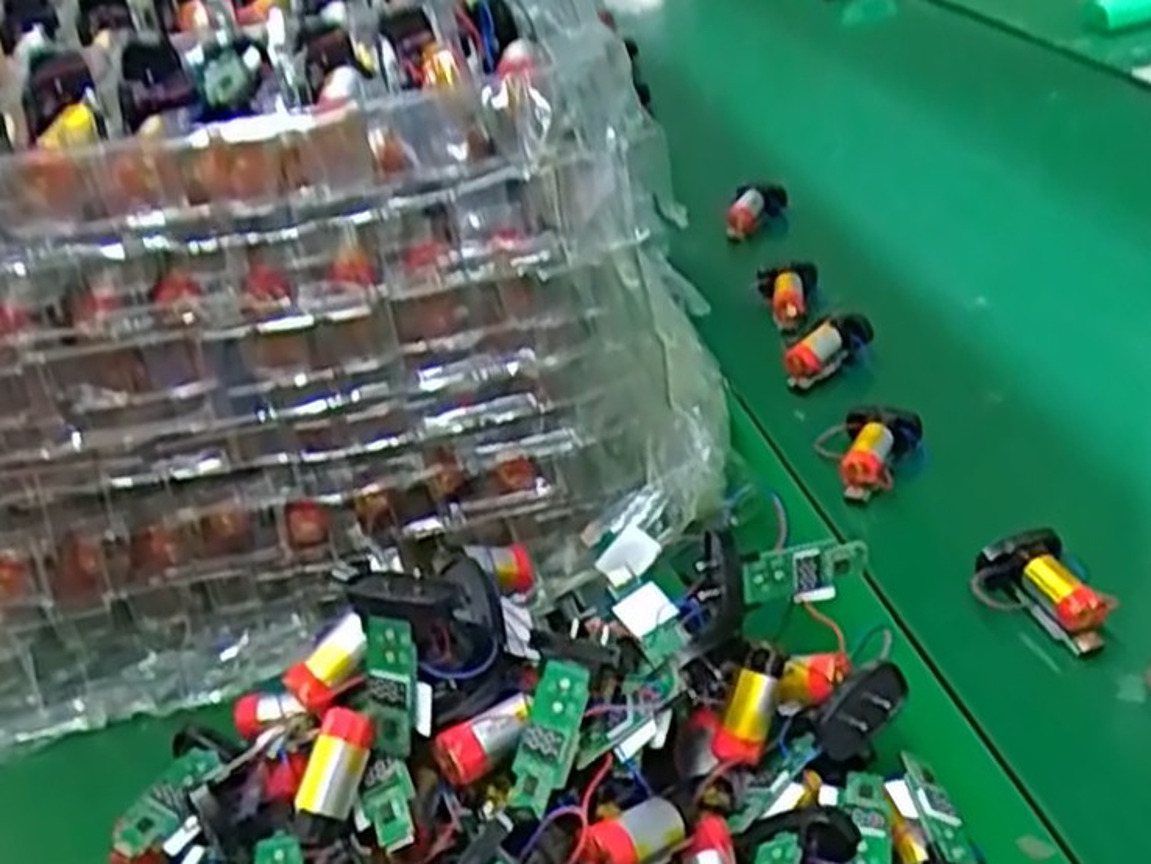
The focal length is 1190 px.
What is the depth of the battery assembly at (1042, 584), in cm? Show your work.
Opposite edges: (983, 547), (1107, 617)
True size ≈ 5.2 cm
Apparent size = sqrt((1107 - 983)^2 + (617 - 547)^2) = 142 px
Distance from the camera = focal length * true size / apparent size = 1190 * 5.2 / 142 = 43.6 cm
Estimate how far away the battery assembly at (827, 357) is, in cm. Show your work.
Opposite edges: (787, 383), (867, 319)
True size ≈ 5.1 cm
Apparent size = sqrt((867 - 787)^2 + (383 - 319)^2) = 102 px
Distance from the camera = focal length * true size / apparent size = 1190 * 5.1 / 102 = 59.5 cm
